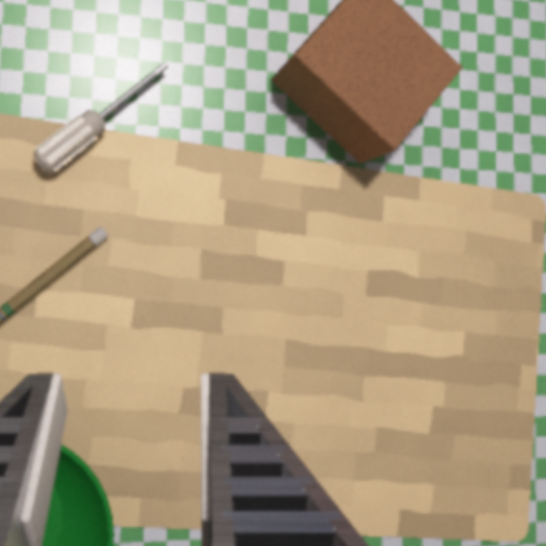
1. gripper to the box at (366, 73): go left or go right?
right
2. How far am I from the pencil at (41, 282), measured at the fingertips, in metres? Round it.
approximately 0.30 metres
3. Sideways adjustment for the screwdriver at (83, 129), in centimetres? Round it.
left: 6 centimetres
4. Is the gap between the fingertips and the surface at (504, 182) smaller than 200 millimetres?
no
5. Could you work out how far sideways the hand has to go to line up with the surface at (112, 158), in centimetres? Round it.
left: 5 centimetres
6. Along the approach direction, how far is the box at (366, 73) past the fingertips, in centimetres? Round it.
approximately 30 centimetres
